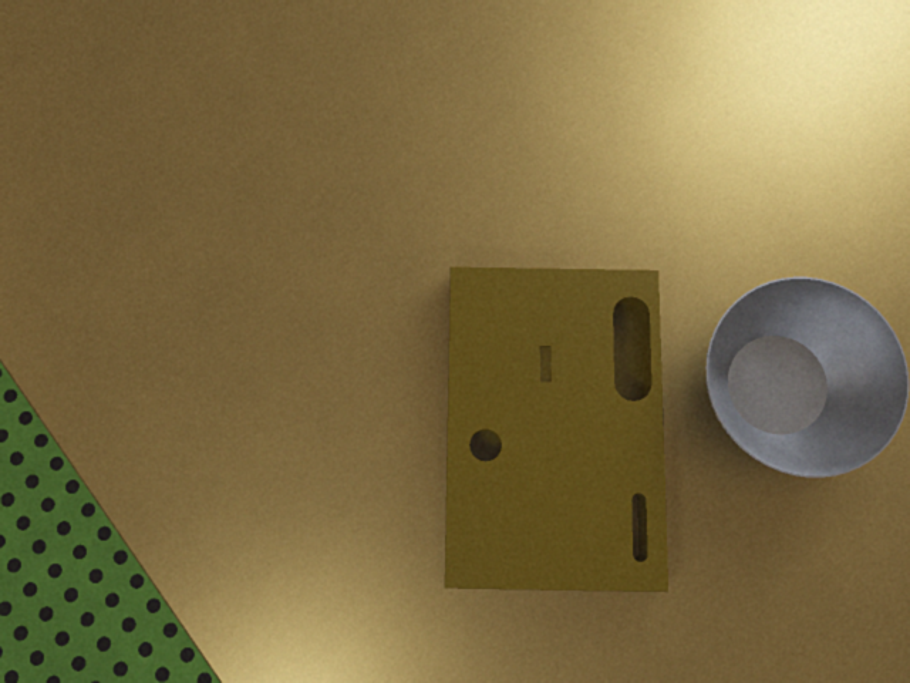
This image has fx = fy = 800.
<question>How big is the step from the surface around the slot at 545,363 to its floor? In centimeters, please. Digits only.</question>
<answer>0.4</answer>
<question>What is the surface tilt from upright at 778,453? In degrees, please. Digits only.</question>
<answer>35</answer>
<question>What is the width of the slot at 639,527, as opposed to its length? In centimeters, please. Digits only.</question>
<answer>0.9</answer>
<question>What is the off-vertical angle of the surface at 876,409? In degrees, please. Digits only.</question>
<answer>29</answer>
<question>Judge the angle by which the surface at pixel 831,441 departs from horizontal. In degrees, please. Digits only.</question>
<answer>54</answer>
